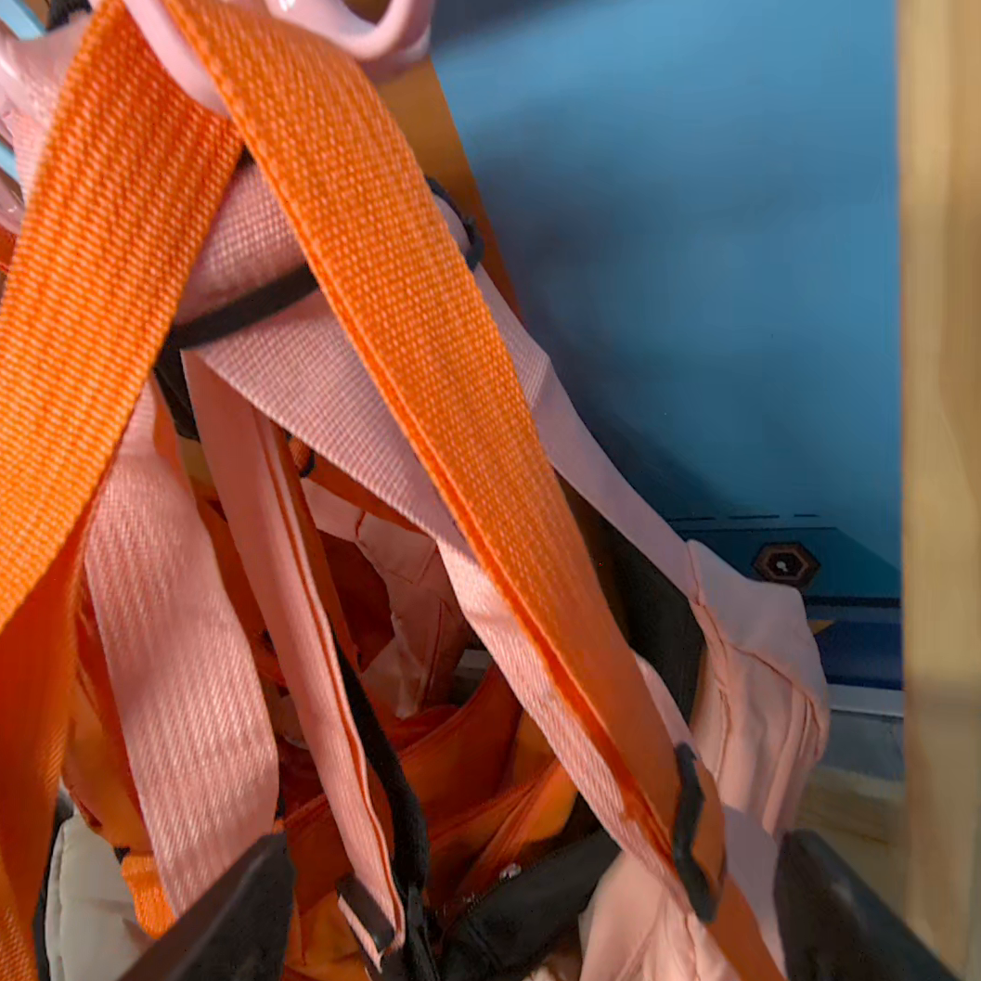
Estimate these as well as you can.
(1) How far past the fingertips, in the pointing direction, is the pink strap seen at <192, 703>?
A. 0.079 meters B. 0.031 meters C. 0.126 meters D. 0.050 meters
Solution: A
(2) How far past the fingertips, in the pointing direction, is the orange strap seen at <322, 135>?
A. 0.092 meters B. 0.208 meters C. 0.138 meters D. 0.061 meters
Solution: D
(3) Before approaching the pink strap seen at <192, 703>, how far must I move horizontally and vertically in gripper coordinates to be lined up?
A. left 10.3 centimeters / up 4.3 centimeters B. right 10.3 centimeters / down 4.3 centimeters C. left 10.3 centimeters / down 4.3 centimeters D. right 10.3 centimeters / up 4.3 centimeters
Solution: C
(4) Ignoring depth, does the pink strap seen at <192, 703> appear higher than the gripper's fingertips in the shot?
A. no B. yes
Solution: B
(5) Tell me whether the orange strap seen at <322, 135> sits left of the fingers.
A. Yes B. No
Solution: A
